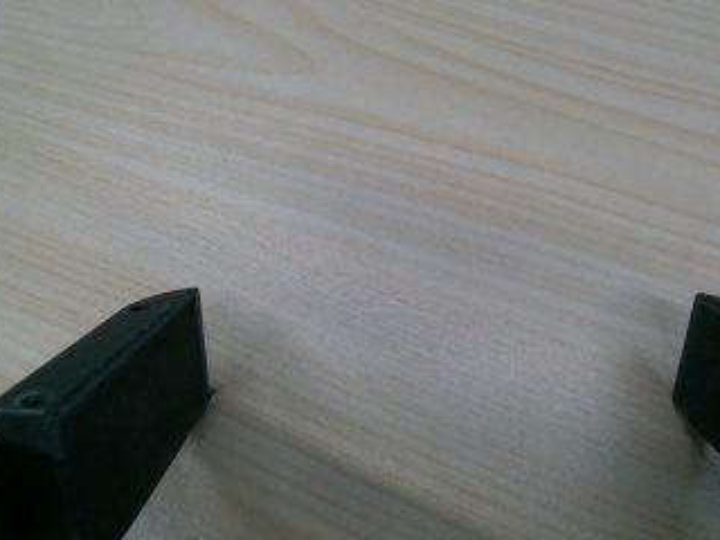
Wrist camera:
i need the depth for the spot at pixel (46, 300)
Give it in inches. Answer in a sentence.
Looking through the camera, the spot at pixel (46, 300) is about 4.5 inches away.
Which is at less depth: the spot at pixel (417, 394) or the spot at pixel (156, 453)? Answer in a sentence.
Comparing how far the spot at pixel (417, 394) and the spot at pixel (156, 453) are from the camera, the nearer is the spot at pixel (156, 453).
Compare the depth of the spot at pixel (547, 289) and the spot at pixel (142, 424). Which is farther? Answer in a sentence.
Looking at the spot at pixel (547, 289) and the spot at pixel (142, 424), the one further back is the spot at pixel (547, 289).
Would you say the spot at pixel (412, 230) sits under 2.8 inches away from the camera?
no
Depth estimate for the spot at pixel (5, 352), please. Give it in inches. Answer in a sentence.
Relative to the camera, the spot at pixel (5, 352) sits at a depth of 4.3 inches.
